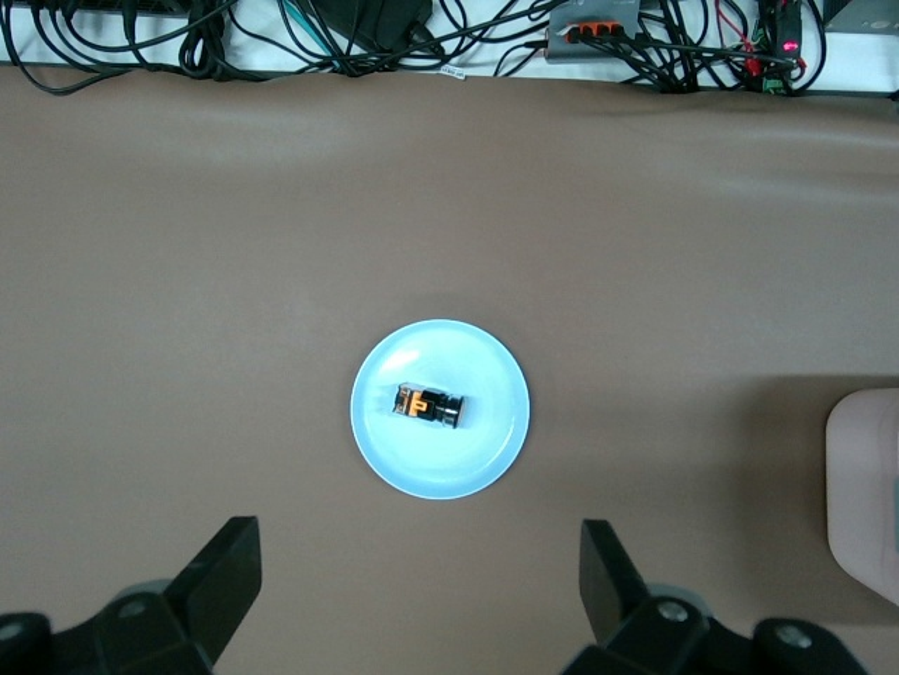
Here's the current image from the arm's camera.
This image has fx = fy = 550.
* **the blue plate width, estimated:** 18.5 cm
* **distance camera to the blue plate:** 57.7 cm
